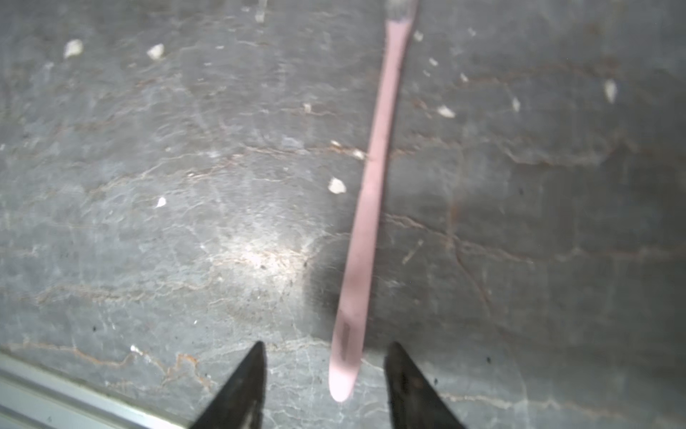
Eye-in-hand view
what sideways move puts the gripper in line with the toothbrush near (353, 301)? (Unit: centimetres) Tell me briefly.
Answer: Looks like 1.1 cm to the right.
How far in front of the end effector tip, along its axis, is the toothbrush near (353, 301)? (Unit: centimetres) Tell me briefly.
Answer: It's 2.7 cm.
